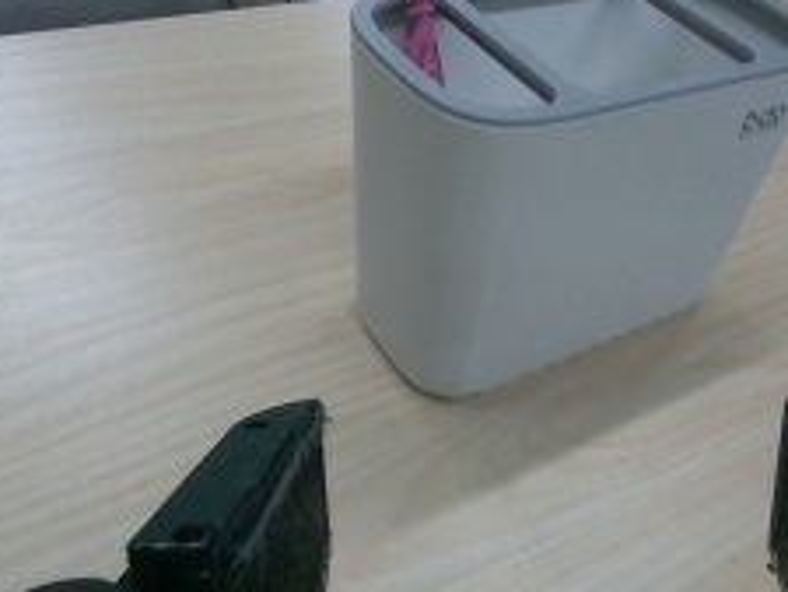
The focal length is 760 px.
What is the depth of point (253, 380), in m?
0.264
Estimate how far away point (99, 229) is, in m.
0.303
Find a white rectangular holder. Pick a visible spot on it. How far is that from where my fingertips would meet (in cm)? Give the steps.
Where the fingertips would meet: at (558, 446), depth ≈ 11.4 cm
White rectangular holder: at (558, 176), depth ≈ 20.5 cm
Ahead = object depth − fingertip depth = 20.5 − 11.4 = 9.1 cm
Right of the fingertips ≈ 0.8 cm
Down from the fingertips ≈ -6.7 cm
Total distance = √(ahead² + right² + down²) = √(9.1² + 0.8² + (-6.7)²) = 11.3 cm
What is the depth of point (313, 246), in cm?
31.6
